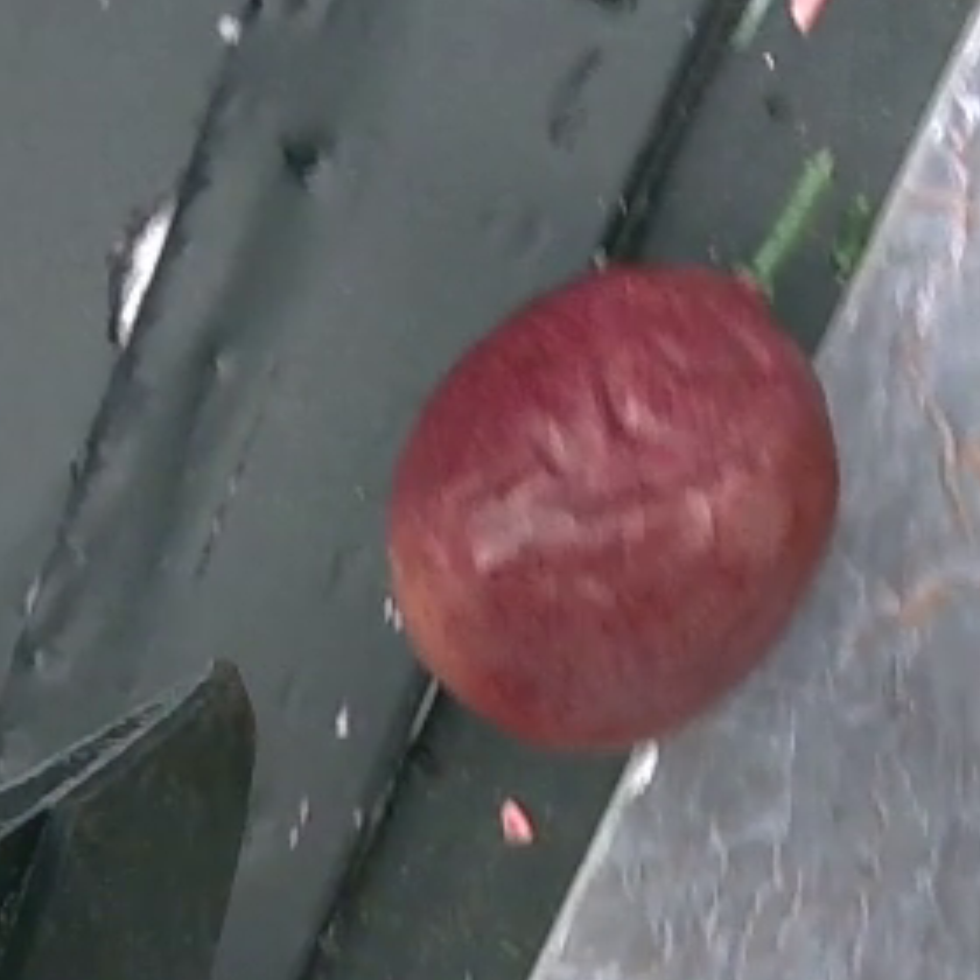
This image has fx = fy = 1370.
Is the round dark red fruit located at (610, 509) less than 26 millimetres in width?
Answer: No
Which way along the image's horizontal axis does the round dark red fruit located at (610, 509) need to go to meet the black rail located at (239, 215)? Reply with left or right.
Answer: Left
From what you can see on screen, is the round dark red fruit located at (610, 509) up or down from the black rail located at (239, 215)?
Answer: Down
